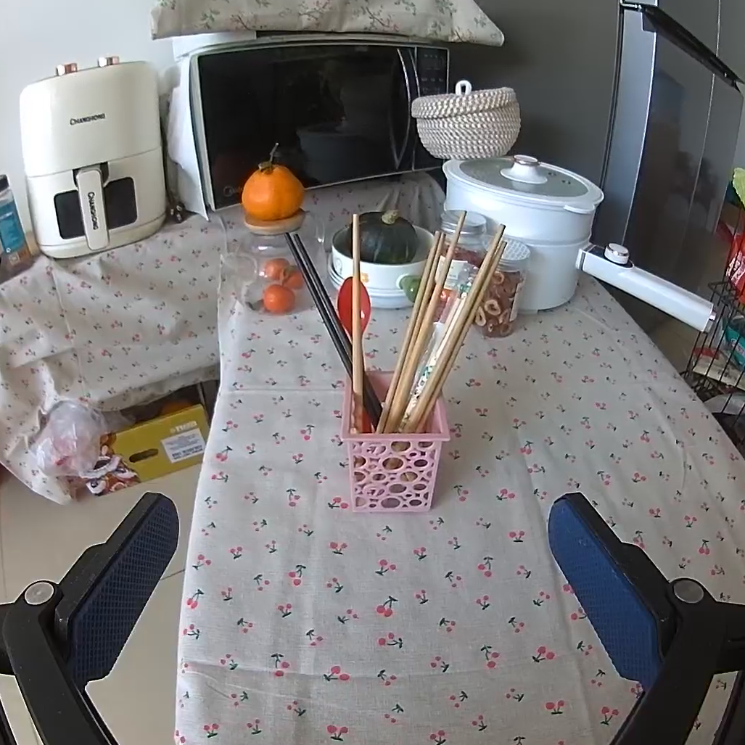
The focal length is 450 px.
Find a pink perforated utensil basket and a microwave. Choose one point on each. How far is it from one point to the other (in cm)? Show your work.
Pink perforated utensil basket: at (389, 467), depth ≈ 33.6 cm
Microwave: at (325, 97), depth ≈ 60.2 cm
Offset in the image plane ≈ 50.6 cm
Depth offset = 60.2 - 33.6 = 26.6 cm
Straight-line distance = sqrt(offset in the image plane^2 + depth offset^2) = sqrt(50.6^2 + 26.6^2) = 57.2 cm
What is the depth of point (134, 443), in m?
0.689
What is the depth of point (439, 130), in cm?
59.1
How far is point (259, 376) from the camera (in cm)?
50.5
